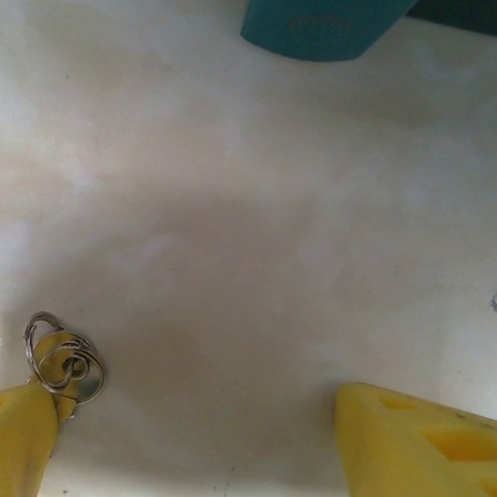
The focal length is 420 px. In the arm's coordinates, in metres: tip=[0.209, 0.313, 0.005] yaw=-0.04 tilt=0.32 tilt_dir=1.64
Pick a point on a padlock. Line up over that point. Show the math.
Padlock: at (323, 20)
Going straight down, the gripper lands at: (192, 403)
Offset right in the image ~ 0.022 m
Offset up in the image ~ 0.074 m
Image right, in the arm's axes = (cos(yaw), sin(yaw)) = (cos(-0.04), sin(-0.04)) = (0.999, -0.040)
Image up, in the arm's axes = (-sin(yaw), cos(yaw)) = (0.040, 0.999)
Move = offset right * image right + offset up * image up = 0.022 * (0.999, -0.040) + 0.074 * (0.040, 0.999) = (0.025, 0.073) m
Goal = tip + move = (0.209, 0.313) + (0.025, 0.073) = (0.234, 0.386) m
Distance to move = sqrt(0.025**2 + 0.073**2) = 0.077 m
Lined up before the move (within 0.02 m)? 0.077 >= 0.02, so no
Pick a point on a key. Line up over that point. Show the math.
Key: at (65, 367)
Going straight down, the gripper lands at: (192, 403)
Offset right in the image ~ -0.027 m
Offset up in the image ~ 0.009 m
Image right, in the arm's axes = (cos(yaw), sin(yaw)) = (cos(-0.04), sin(-0.04)) = (0.999, -0.040)
Image up, in the arm's axes = (-sin(yaw), cos(yaw)) = (0.040, 0.999)
Move = offset right * image right + offset up * image up = -0.027 * (0.999, -0.040) + 0.009 * (0.040, 0.999) = (-0.027, 0.010) m
Goal = tip + move = (0.209, 0.313) + (-0.027, 0.010) = (0.182, 0.323) m
Distance to move = sqrt((-0.027)**2 + 0.010**2) = 0.029 m
Lined up before the move (within 0.02 m)? 0.029 >= 0.02, so no
